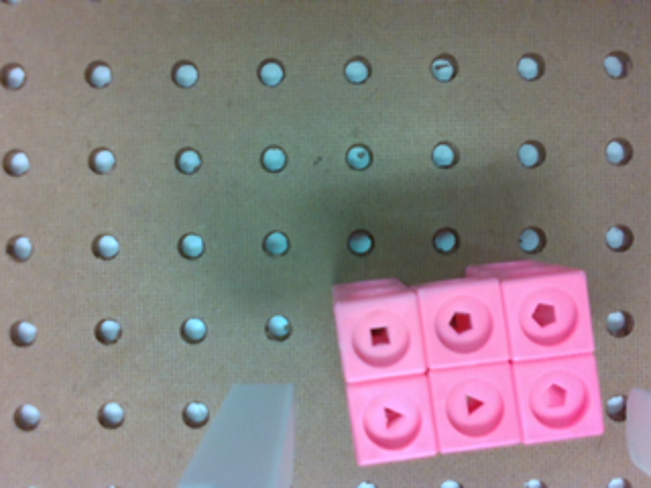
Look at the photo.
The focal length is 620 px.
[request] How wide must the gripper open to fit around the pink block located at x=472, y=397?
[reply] Around 1.9 centimeters across.
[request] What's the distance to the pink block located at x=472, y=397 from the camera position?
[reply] It's about 14.8 centimeters away.
